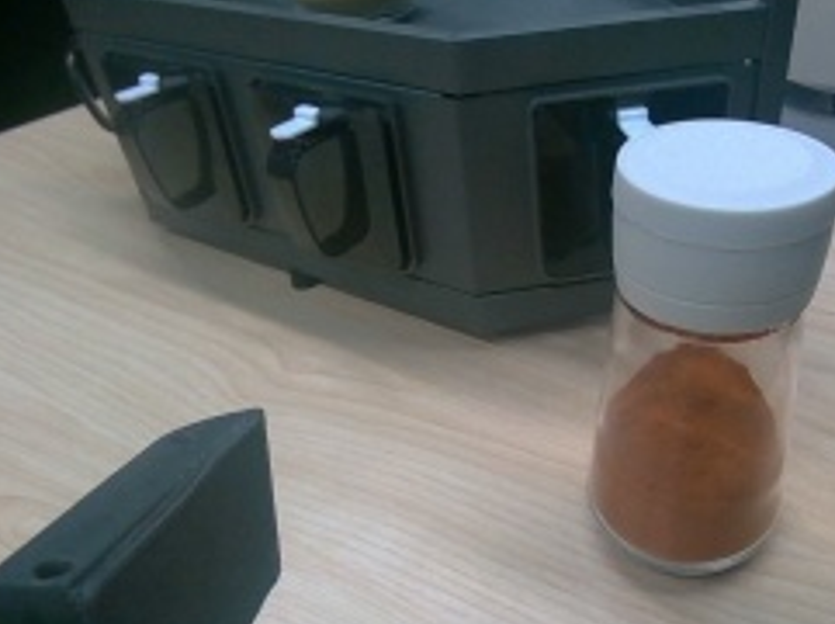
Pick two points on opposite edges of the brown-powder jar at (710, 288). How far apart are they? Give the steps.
Physical size ≈ 15.7 cm
Opposite edges: (664, 571), (738, 123)
Size in pixels = sqrt((738 - 664)^2 + (571 - 123)^2) = 454 px
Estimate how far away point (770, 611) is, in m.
0.269
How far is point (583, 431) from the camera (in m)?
0.351
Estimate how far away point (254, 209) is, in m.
0.457
